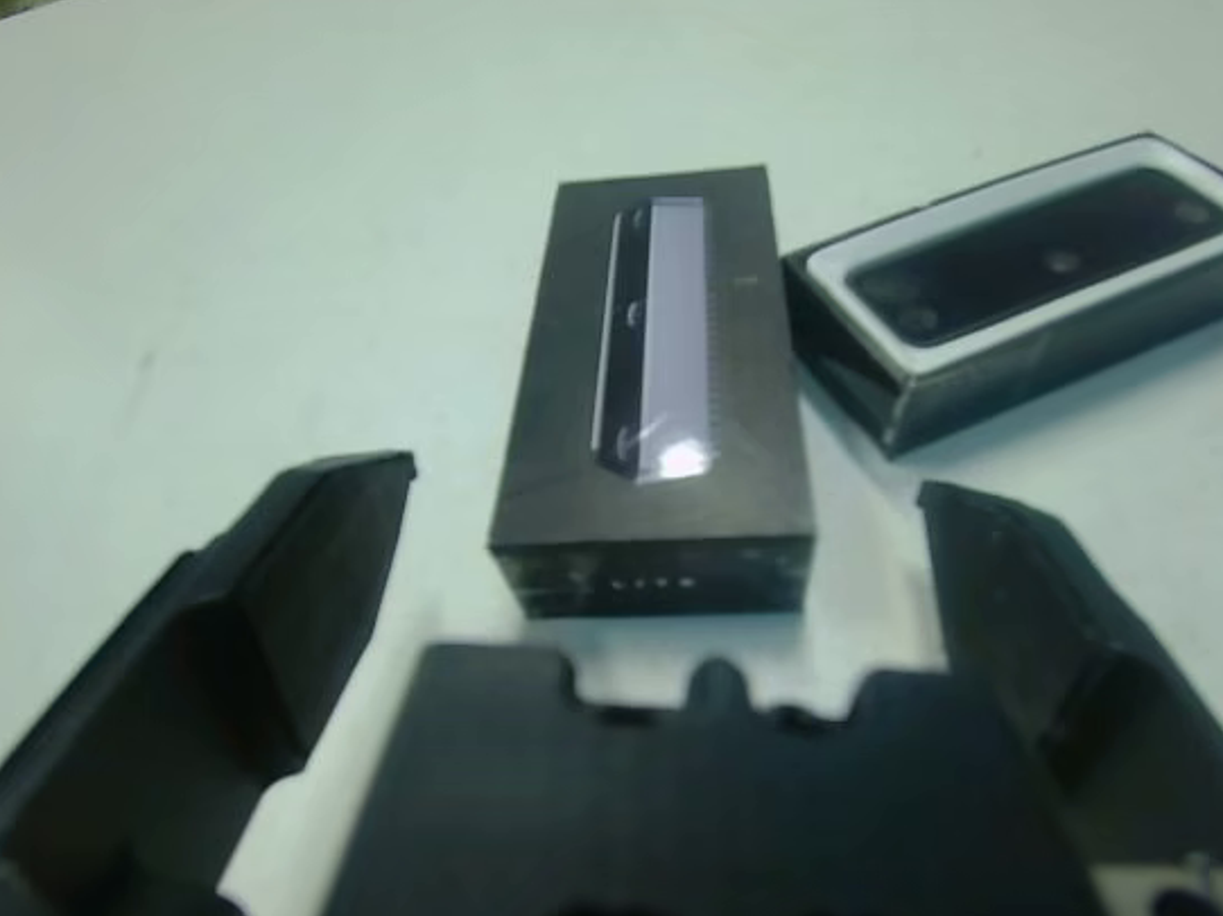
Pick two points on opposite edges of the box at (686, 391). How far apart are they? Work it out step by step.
Actual size ≈ 5.1 cm
Endpoints: (518, 396), (794, 388)
Apparent size = √((794 − 518)² + (396 − 388)²) = 276 px
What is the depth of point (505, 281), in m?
0.192
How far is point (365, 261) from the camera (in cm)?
20.8
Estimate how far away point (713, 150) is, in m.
0.221
